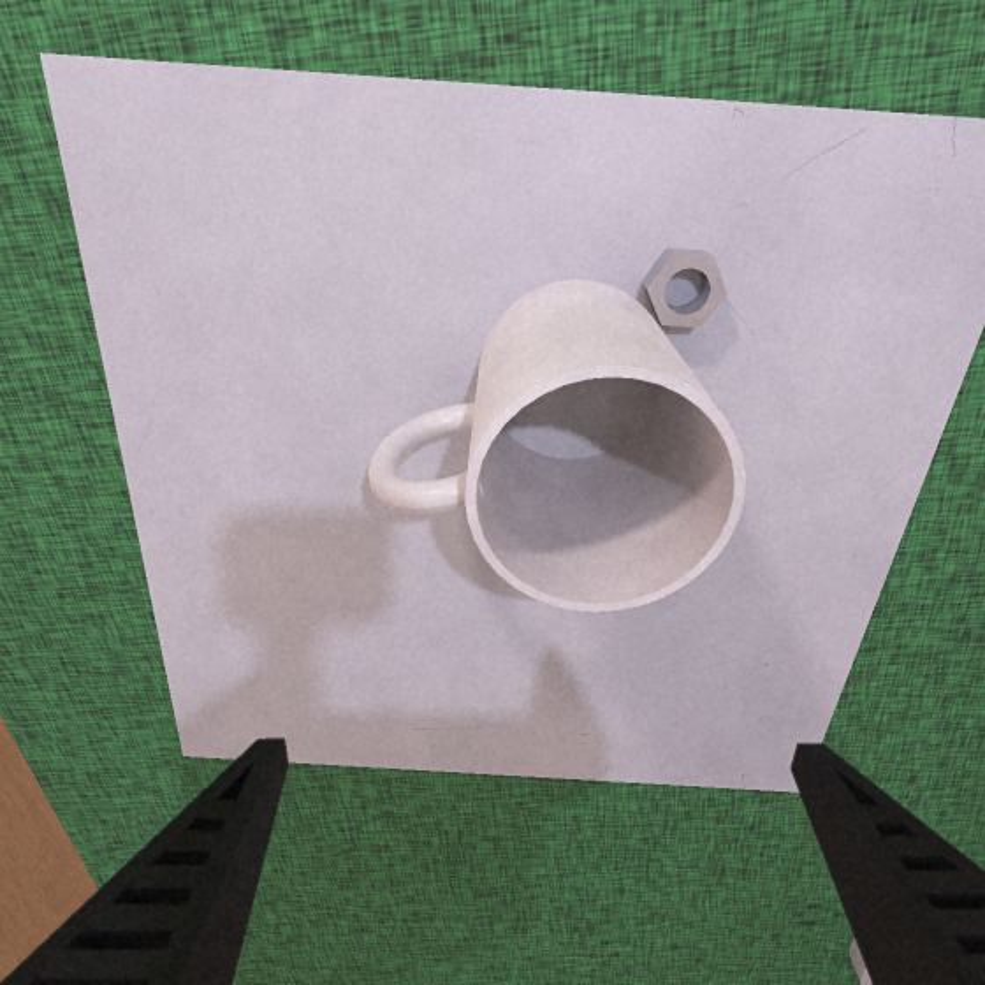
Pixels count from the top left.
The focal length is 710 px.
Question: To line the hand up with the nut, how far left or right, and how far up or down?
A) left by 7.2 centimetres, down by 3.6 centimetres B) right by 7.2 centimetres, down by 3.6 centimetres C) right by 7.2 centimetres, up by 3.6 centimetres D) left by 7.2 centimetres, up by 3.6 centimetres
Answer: C

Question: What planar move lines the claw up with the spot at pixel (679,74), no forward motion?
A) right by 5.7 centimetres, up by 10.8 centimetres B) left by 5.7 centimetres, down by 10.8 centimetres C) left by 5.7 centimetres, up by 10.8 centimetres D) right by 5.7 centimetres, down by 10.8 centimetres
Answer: A

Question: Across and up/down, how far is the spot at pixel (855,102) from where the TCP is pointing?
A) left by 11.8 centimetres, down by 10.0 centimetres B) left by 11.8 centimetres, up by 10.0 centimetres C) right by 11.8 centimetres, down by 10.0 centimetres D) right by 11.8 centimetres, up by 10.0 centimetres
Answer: D

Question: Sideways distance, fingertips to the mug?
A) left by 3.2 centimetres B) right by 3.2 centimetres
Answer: B

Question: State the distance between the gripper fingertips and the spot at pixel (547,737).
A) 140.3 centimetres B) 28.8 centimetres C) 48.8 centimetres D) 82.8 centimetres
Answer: B

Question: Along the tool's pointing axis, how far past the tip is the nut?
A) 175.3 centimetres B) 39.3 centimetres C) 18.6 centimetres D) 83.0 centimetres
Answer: C

